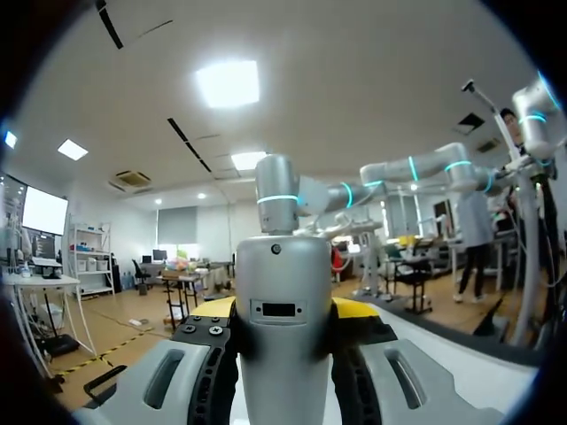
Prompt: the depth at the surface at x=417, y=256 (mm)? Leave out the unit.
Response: 1953

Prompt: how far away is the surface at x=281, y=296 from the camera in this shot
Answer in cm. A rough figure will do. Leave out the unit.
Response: 7

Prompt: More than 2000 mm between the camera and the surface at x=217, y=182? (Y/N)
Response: Y

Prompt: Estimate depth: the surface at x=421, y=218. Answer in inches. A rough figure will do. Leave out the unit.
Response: 162

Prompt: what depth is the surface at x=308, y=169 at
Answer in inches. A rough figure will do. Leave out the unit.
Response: 152

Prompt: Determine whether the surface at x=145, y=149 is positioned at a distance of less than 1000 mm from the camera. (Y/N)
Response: N

